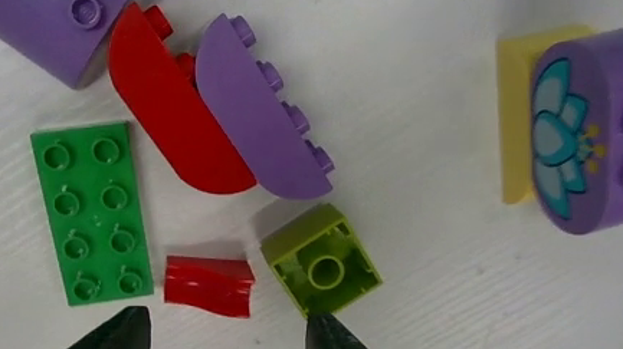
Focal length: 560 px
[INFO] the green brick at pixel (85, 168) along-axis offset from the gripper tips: 6.0cm
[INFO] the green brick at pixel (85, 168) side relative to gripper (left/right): left
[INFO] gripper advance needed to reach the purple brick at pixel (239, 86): 6.1cm
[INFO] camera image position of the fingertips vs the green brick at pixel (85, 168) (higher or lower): lower
